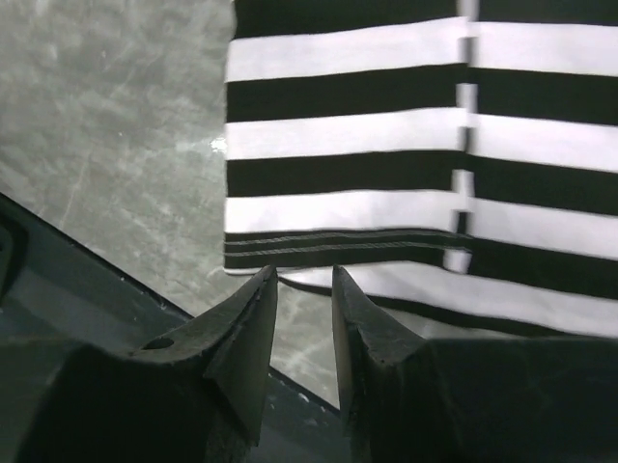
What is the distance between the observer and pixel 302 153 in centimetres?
19.1

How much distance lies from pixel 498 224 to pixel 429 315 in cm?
5.9

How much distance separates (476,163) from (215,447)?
15.8 cm

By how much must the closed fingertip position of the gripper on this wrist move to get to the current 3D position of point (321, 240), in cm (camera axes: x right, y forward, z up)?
(0.8, 5.2, 1.3)

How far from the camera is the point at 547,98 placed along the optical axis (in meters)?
0.16

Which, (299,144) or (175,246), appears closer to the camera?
(299,144)

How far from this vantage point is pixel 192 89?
0.20 meters

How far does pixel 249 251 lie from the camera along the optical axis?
0.21m

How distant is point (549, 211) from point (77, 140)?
26.4cm

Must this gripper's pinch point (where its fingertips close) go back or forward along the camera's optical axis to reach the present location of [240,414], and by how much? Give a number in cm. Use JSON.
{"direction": "back", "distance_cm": 6.6}

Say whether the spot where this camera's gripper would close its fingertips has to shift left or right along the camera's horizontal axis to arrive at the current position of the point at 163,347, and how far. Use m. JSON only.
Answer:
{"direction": "left", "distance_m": 0.024}

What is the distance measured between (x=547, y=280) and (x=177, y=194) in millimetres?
202

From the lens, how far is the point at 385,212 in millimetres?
190

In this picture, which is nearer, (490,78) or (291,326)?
(490,78)

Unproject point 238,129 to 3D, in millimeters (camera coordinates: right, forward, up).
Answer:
(-40, 195, 51)

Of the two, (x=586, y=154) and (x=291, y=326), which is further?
(x=291, y=326)

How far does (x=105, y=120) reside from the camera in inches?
8.74

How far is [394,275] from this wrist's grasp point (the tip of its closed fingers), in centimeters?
6.9

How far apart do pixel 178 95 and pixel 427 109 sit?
0.13 metres

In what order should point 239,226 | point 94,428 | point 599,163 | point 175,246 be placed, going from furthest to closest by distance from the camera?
point 175,246, point 239,226, point 599,163, point 94,428

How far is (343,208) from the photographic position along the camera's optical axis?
0.635 ft

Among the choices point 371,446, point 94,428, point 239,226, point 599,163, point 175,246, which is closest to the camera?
point 94,428

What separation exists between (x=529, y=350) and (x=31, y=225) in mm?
305

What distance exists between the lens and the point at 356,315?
3.72 inches

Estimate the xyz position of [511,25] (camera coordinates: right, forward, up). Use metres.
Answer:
(0.083, 0.160, 0.087)

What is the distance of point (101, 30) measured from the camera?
20.9cm

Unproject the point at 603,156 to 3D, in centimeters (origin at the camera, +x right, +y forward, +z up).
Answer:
(12.5, 16.3, 3.2)
